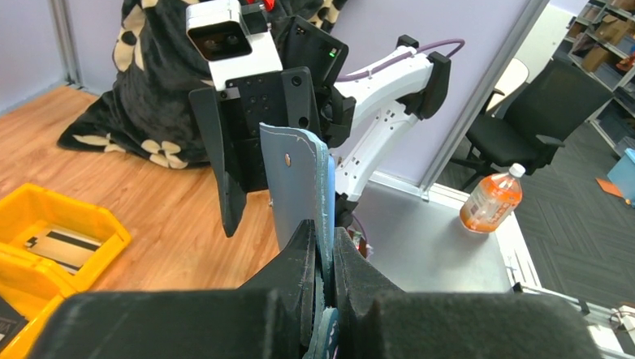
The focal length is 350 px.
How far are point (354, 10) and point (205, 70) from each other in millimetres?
341

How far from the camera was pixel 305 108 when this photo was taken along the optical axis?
273 mm

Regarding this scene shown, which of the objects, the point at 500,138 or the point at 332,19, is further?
the point at 500,138

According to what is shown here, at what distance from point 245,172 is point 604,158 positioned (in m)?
4.80

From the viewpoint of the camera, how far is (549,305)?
0.109ft

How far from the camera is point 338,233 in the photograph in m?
0.13

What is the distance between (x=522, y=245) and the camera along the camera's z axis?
917 mm

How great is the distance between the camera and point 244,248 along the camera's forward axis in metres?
0.69

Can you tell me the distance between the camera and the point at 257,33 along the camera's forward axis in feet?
0.94

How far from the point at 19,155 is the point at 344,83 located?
2.268 feet

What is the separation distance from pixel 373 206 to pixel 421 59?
43.9 centimetres

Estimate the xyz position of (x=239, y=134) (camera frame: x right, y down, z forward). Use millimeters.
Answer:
(-66, -38, 301)

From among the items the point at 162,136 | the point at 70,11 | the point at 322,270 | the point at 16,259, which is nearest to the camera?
the point at 322,270

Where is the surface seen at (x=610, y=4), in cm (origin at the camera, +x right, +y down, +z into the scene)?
(403.6, -241.9, 468.7)

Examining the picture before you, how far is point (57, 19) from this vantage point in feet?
2.88

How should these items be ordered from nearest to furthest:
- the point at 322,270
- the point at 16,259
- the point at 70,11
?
the point at 322,270 → the point at 16,259 → the point at 70,11

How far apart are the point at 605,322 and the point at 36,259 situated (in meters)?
1.11

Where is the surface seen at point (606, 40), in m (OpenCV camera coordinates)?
(3.961, -1.901, 4.643)

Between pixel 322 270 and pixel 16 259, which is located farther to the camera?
pixel 16 259

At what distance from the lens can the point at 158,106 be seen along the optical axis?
28.00 inches

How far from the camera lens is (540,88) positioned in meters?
2.43

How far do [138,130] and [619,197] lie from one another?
13.314 feet

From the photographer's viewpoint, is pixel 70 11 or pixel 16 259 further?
pixel 70 11
